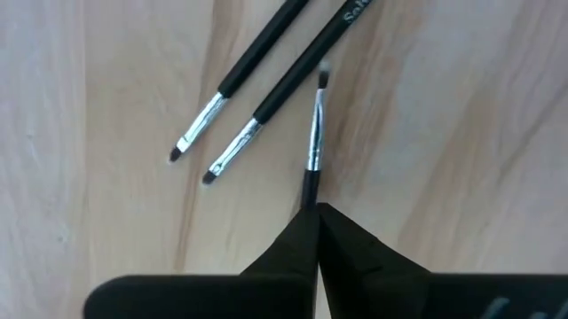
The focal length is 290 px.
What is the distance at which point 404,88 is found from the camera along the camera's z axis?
0.322ft

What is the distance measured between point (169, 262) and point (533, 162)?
0.17 meters

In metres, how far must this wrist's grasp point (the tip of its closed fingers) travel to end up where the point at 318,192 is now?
0.01

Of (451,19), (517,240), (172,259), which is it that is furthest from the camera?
(172,259)

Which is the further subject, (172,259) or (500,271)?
(172,259)

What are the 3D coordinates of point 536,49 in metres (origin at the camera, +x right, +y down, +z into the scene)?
(0.077, -0.035, 0.088)

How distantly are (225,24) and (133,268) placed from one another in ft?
0.45

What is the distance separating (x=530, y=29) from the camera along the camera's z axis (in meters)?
0.09

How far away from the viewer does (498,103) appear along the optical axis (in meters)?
0.10

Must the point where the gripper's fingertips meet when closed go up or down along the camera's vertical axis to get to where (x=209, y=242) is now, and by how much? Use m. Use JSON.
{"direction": "down", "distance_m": 0.020}

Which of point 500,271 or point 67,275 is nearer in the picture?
point 500,271

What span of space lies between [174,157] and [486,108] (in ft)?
0.39

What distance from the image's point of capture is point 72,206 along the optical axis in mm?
145

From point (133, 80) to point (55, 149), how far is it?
5.7cm

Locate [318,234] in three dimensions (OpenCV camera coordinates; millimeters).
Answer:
(9, 20, 80)

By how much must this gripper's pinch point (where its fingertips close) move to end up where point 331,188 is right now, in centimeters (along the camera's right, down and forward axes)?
(0.8, -0.8, 0.9)

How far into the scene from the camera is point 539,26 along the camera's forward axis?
0.09 meters

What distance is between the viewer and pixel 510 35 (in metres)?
0.09

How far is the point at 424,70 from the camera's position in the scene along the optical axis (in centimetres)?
9.5

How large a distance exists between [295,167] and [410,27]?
0.06 m

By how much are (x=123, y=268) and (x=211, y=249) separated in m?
0.06

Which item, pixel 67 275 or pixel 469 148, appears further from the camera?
pixel 67 275

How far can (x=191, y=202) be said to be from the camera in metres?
0.13

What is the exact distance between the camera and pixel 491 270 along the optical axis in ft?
0.41

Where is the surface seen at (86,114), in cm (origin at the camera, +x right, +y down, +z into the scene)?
(-8.5, -2.0, 12.1)

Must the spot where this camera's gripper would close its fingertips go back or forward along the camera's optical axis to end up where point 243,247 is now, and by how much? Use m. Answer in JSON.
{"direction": "forward", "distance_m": 0.030}

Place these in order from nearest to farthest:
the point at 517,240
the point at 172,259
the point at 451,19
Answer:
the point at 451,19 < the point at 517,240 < the point at 172,259
